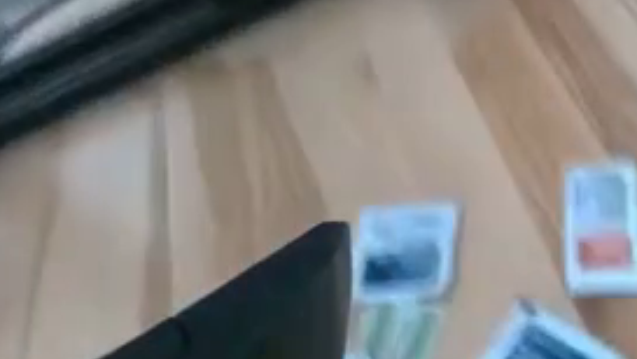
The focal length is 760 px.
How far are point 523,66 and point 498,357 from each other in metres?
0.159

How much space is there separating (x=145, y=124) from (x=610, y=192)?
11.74 inches

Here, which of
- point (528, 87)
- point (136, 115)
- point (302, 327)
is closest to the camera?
point (302, 327)

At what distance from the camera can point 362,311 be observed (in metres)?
0.339

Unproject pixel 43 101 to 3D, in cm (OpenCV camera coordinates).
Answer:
(-17.8, -5.3, 53.8)

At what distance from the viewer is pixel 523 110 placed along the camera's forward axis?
36.4 cm

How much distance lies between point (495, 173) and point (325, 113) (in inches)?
4.59

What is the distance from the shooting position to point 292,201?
40.0 centimetres

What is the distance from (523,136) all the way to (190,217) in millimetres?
184

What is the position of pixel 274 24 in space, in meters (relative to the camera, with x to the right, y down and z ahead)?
(-0.027, -0.102, 0.504)

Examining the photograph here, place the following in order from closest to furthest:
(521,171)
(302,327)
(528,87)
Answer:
(302,327) < (521,171) < (528,87)

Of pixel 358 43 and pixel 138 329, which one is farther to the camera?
pixel 358 43

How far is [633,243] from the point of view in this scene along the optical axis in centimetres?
29.5

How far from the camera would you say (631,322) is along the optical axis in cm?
27.8

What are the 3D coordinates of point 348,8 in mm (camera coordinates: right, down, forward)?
(20, -109, 479)

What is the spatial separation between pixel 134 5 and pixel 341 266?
48.7 cm

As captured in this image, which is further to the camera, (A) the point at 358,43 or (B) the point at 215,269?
(A) the point at 358,43

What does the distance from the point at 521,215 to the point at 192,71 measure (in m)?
0.264

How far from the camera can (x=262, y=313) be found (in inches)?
3.13

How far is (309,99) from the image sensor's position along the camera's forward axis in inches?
17.47

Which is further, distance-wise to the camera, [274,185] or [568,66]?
[274,185]

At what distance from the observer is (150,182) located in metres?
0.460

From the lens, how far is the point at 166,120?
0.492 metres
